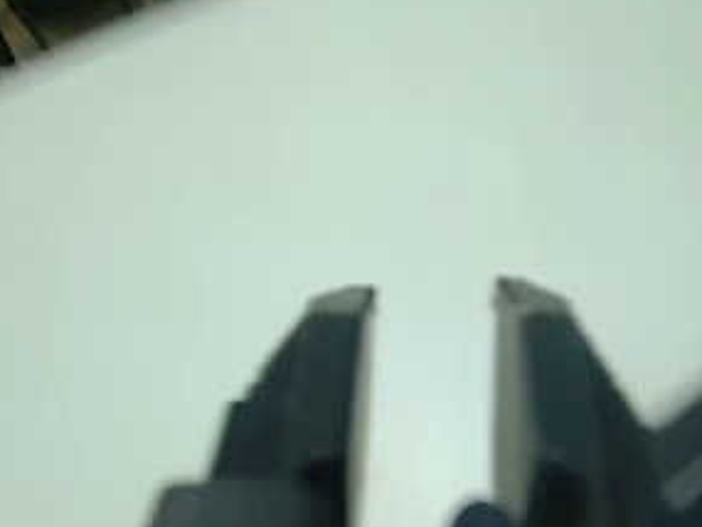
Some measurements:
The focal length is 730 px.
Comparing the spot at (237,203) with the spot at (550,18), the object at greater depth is the spot at (550,18).
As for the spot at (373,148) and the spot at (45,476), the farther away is the spot at (373,148).
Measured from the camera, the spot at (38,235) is 36.1 cm away.
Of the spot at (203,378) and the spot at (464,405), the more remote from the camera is the spot at (203,378).
